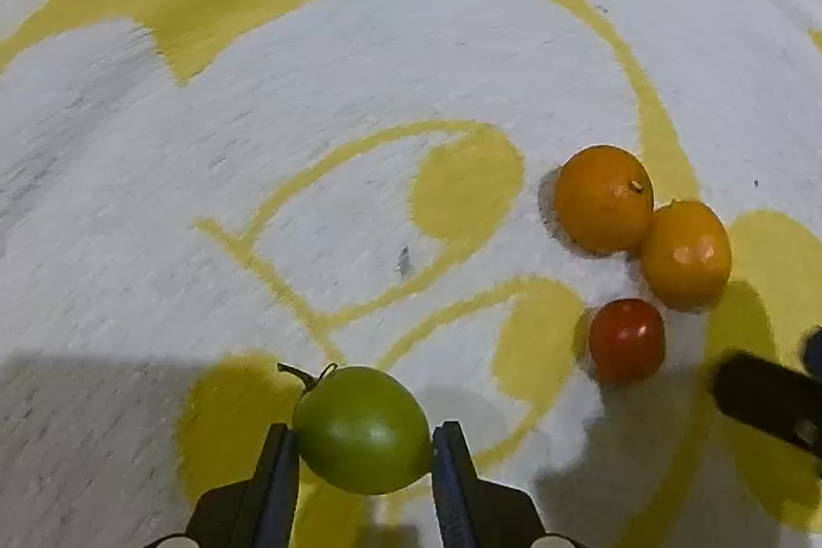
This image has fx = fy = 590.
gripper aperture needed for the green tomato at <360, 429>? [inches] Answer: 1.2in
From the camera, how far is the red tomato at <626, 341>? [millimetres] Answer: 184mm
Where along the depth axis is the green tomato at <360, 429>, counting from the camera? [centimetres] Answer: 11.9cm
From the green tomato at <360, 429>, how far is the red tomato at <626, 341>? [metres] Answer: 0.112m
